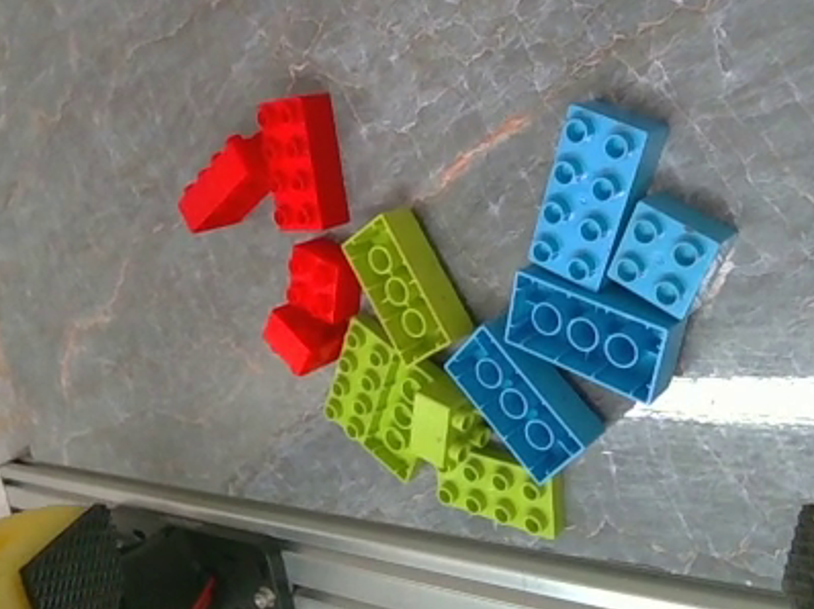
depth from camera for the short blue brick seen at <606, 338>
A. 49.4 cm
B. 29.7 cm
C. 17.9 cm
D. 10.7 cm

B.

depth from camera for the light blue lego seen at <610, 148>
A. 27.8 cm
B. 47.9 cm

A.

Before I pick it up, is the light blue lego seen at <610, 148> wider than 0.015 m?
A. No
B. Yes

B.

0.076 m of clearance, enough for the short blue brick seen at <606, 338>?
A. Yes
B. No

A.

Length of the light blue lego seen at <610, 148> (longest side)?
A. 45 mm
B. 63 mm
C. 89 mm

B.

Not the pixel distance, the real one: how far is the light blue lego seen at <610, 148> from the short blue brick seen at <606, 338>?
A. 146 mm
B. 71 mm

B.

